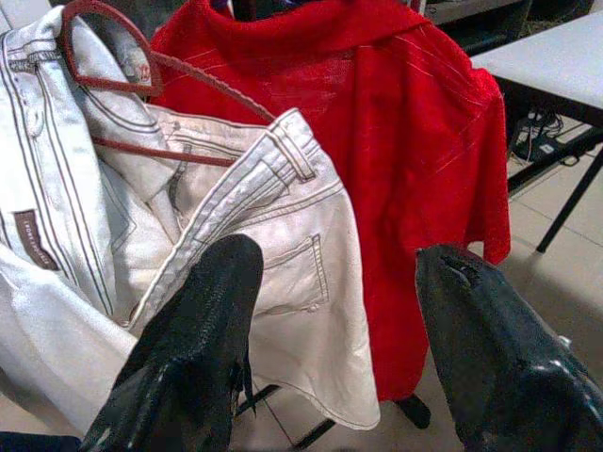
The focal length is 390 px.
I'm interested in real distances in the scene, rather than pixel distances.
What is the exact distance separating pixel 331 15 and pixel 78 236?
0.27 metres

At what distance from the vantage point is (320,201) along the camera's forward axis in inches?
11.56

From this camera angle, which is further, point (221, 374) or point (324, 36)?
point (324, 36)

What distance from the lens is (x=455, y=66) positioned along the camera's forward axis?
1.035 ft

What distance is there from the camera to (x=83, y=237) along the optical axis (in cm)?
27.7

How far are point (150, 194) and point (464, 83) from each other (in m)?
0.29

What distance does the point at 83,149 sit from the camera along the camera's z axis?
280mm

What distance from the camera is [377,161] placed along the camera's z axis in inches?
15.45

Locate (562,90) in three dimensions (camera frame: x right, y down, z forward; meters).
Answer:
(0.288, -0.150, 0.423)

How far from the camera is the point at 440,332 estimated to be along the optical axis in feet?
0.28

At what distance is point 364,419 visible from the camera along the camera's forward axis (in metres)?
0.40

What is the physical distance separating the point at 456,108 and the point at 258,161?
0.628ft

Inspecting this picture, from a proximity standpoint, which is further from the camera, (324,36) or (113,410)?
(324,36)

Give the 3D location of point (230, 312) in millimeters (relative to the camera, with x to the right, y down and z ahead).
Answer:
(-14, 16, 73)

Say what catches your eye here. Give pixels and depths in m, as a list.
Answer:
- red shirt (377, 123): 0.374 m

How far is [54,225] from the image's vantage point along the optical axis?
10.76 inches

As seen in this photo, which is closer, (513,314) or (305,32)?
(513,314)

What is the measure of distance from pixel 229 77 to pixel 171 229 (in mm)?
156
